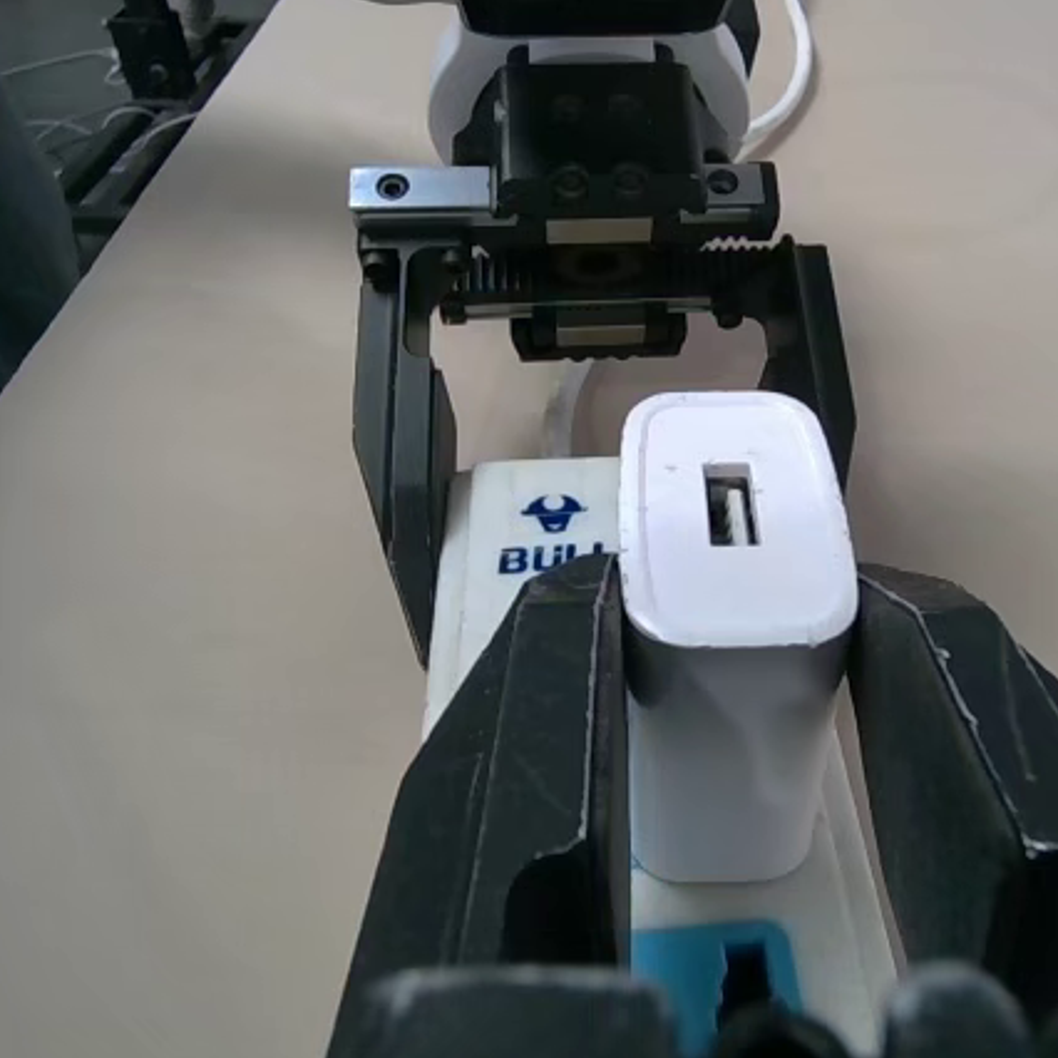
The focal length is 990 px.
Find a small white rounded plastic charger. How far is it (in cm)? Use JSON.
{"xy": [731, 617], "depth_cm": 8.9}
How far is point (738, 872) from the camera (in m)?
0.112
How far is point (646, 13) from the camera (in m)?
0.151
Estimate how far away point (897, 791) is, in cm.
8.2
